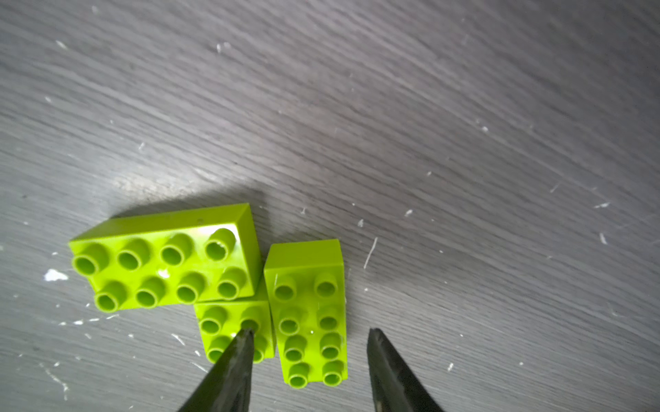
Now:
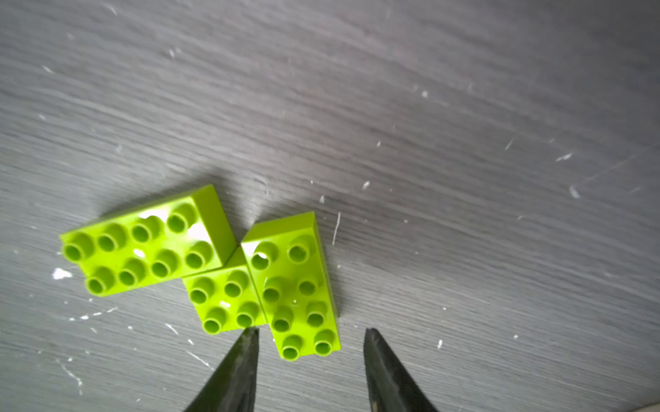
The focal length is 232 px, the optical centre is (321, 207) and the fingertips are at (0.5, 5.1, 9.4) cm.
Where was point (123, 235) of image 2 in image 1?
[148, 252]
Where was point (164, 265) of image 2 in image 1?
[192, 290]
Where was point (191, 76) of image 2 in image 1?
[237, 76]
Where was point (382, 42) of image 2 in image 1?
[452, 69]
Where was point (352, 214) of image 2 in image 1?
[389, 240]
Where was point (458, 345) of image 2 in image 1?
[467, 369]
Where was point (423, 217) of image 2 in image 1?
[458, 249]
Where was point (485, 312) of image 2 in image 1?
[498, 340]
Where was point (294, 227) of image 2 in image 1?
[326, 260]
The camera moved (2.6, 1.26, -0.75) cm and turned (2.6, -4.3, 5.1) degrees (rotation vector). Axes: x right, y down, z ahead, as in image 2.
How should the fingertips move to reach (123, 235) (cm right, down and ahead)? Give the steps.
Same point in image 1: (148, 252)
Lens distortion: small
Without the rotation = (148, 252) rotated by (-2.6, 4.3, -5.1) degrees = (177, 274)
Parallax in x = 177 - 123 = 54 px
Pixels from centre = 177 - 321 = -144 px
Depth = (focal length * move right - pixels from centre * move ahead) / parallax = (232 * 2.6 - (-144) * (-0.75)) / 54 = (603.2 - 108) / 54 = 495.2 / 54 = 9.2 cm
Right of the camera = (x - centre x) * depth / focal length = (123 - 321) * 9.2 / 232 = -7.9 cm
Down from the camera = (y - centre y) * depth / focal length = (235 - 207) * 9.2 / 232 = 1.1 cm
Offset = (right, down, depth) - fingertips = (-7.9, 1.1, 9.2) - (0.5, 5.1, 9.4) = (-8.4, -4.0, -0.2) cm
Would closing now pinch that exact spot? no
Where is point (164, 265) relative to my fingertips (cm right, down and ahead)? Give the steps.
Same point in image 1: (192, 290)
Lens distortion: small
Without the rotation = (192, 290) rotated by (-2.6, 4.3, -5.1) degrees = (220, 309)
Parallax in x = 220 - 164 = 56 px
Pixels from centre = 220 - 321 = -101 px
Depth = (focal length * move right - pixels from centre * move ahead) / parallax = (232 * 2.6 - (-101) * (-0.75)) / 56 = (603.2 - 75.75) / 56 = 527.45 / 56 = 9.4 cm
Right of the camera ≈ -6.4 cm
Down from the camera ≈ 2.2 cm
Offset = (right, down, depth) - fingertips = (-6.4, 2.2, 9.4) - (0.5, 5.1, 9.4) = (-6.9, -2.9, 0.0) cm
Would closing now pinch that exact spot? no
